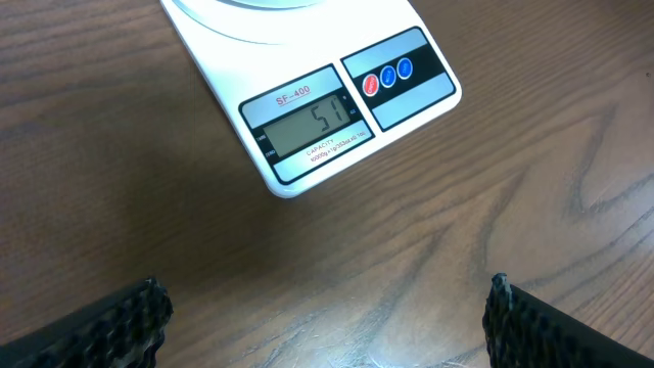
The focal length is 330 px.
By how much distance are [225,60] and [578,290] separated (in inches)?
10.69

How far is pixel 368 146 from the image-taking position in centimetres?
20.9

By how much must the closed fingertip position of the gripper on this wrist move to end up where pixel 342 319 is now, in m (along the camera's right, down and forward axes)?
(0.008, 0.043, 0.094)

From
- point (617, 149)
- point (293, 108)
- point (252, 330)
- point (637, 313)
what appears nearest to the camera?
point (252, 330)

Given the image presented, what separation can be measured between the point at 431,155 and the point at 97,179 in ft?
0.681

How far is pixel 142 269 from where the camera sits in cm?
17.9

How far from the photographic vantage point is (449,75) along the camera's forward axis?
230mm

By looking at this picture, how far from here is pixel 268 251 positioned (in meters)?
0.193

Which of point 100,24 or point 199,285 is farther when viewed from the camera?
point 100,24

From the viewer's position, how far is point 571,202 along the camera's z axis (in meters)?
0.237

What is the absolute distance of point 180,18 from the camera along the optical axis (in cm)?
20.3

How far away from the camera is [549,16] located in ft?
0.939

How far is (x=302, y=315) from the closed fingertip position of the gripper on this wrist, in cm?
10.1

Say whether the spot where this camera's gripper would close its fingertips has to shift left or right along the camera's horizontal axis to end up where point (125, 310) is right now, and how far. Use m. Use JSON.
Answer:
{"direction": "left", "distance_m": 0.047}

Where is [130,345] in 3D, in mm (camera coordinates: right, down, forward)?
(-50, 40, 82)

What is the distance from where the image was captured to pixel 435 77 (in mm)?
227

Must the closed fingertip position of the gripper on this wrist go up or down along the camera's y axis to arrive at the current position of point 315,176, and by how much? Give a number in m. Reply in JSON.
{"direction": "up", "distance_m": 0.039}

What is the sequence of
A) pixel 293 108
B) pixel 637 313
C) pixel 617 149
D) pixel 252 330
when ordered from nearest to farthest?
pixel 252 330 → pixel 293 108 → pixel 637 313 → pixel 617 149

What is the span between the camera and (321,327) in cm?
18.7

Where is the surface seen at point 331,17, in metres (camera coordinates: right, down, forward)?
(0.001, -0.109, 0.217)

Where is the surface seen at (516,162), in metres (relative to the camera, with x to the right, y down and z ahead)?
(0.135, -0.016, 0.238)

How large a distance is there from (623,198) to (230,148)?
0.286 metres

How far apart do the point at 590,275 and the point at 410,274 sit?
129 mm

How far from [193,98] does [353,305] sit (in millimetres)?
161

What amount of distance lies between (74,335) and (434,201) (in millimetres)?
197
